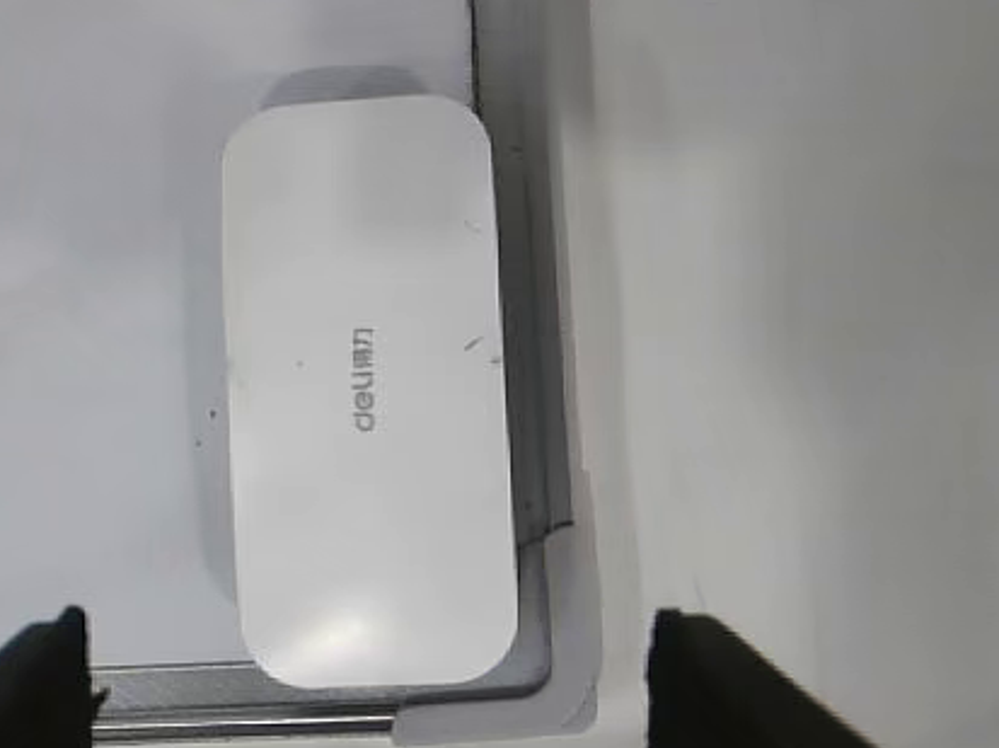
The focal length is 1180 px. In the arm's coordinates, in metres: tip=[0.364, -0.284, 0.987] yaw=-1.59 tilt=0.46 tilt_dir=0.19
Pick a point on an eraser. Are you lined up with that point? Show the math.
Eraser: pixel (368, 468)
Going straight down, the gripper lands at: (417, 572)
Gap right in the image ≈ -0.010 m
Gap up in the image ≈ 0.023 m
Image right, in the arm's axes = (cos(yaw), sin(yaw)) = (cos(-1.59), sin(-1.59)) = (-0.019, -1.000)
Image up, in the arm's axes = (-sin(yaw), cos(yaw)) = (1.000, -0.019)
Move = gap right × image right + gap up × image up = -0.010 × (-0.019, -1.000) + 0.023 × (1.000, -0.019) = (0.023, 0.010) m
Goal = tip + move = (0.364, -0.284) + (0.023, 0.010) = (0.387, -0.274) m
Length of the move = √(0.023² + 0.010²) = 0.025 m
Lined up (within 0.02 m)? 0.025 ≥ 0.02, so no
